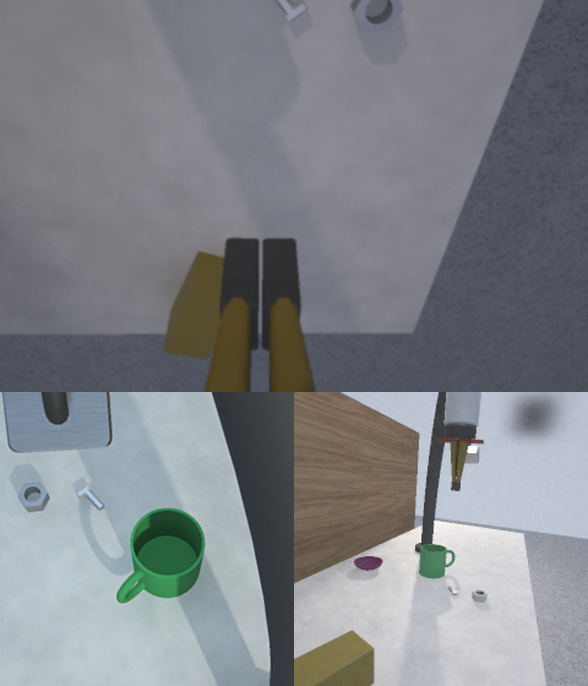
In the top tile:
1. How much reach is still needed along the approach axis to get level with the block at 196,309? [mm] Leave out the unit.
197
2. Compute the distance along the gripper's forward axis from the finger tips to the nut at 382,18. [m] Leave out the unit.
0.250
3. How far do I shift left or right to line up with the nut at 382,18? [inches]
3.6 right
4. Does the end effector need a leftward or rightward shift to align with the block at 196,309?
left
